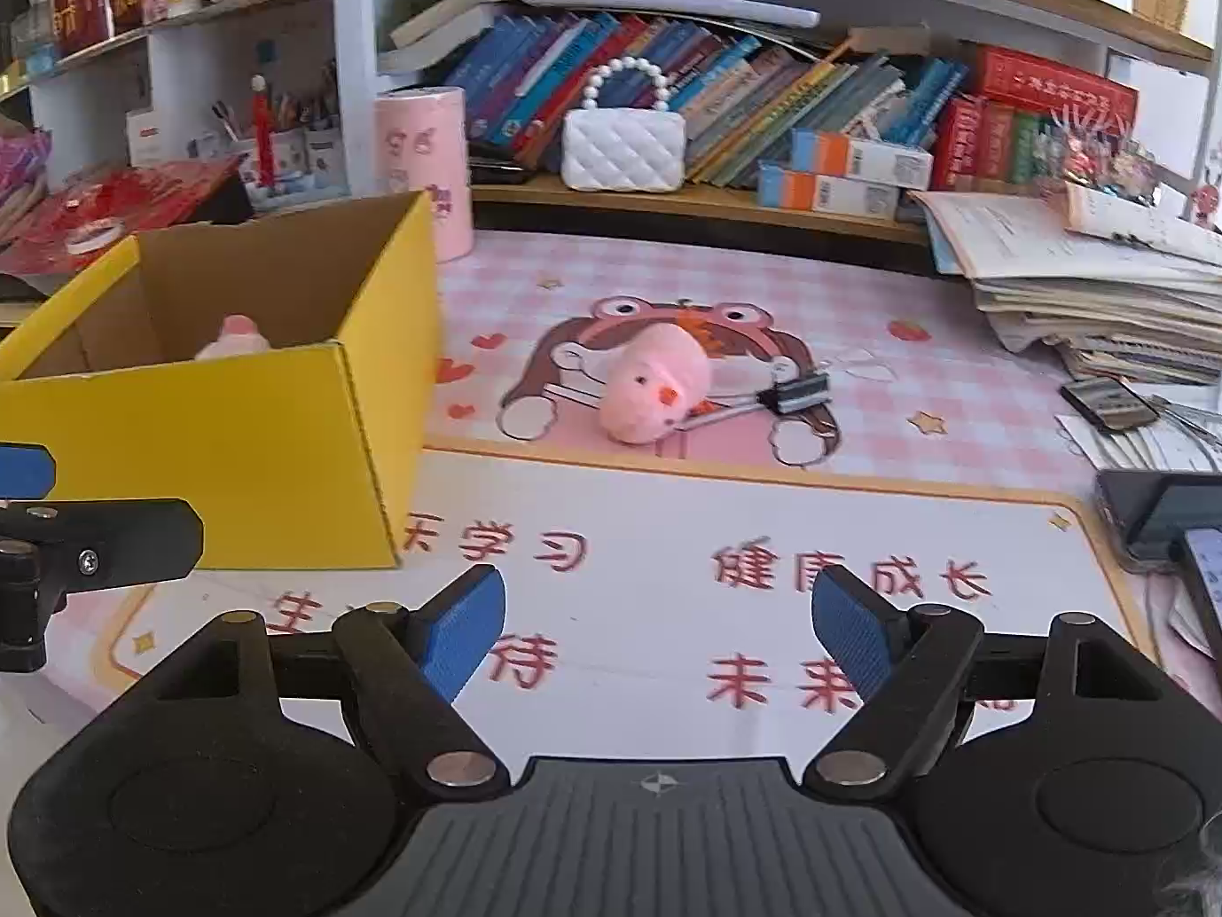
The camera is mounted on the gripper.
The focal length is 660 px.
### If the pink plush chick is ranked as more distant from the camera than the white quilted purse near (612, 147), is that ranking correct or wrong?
wrong

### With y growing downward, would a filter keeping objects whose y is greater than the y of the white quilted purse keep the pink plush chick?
yes

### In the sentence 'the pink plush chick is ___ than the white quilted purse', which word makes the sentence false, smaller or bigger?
bigger

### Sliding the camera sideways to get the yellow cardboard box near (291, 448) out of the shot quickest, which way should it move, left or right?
right

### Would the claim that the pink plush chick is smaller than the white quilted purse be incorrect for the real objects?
no

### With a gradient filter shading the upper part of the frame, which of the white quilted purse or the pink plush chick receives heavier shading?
the white quilted purse

